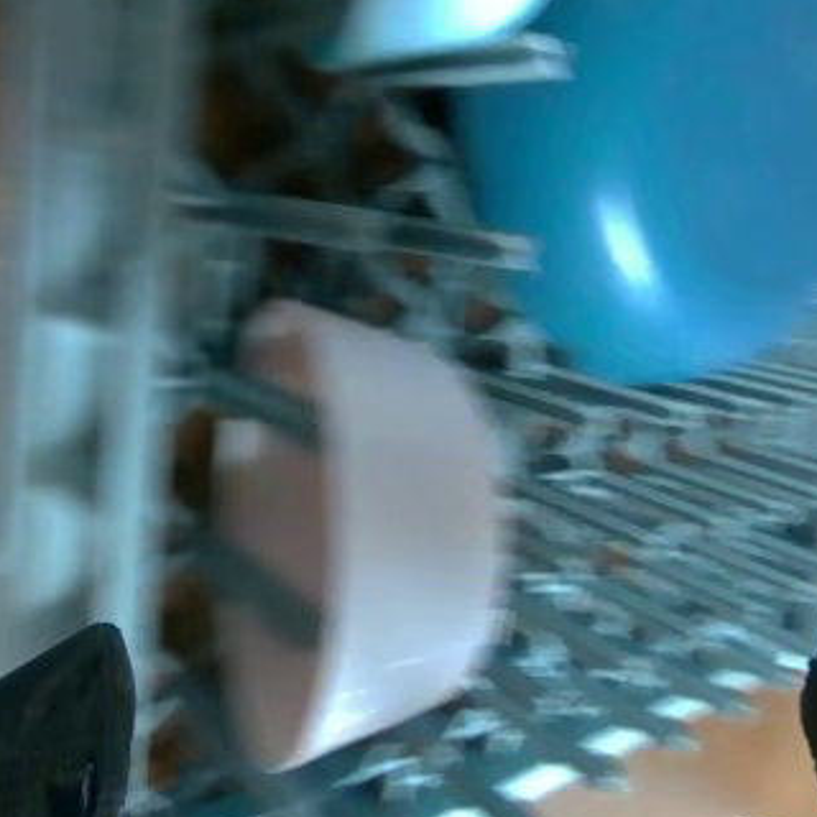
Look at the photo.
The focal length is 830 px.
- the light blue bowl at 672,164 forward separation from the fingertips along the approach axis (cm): 18.9
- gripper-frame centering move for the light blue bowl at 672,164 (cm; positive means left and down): (-6.5, -2.8)
